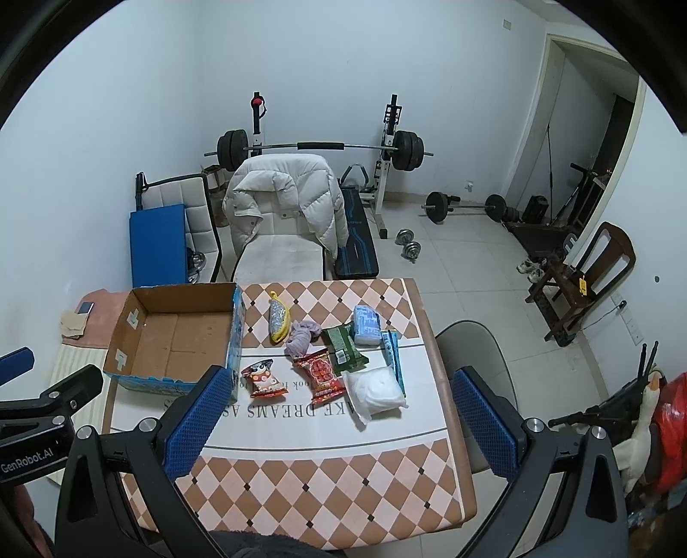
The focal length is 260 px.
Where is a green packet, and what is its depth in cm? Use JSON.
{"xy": [344, 357], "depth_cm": 58.1}
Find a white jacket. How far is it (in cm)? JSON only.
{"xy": [304, 183], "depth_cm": 116.5}
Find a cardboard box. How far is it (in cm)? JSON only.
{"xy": [170, 332], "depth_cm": 60.1}
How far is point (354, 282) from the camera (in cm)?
76.8
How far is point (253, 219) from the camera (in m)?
1.24
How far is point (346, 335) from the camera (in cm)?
62.0
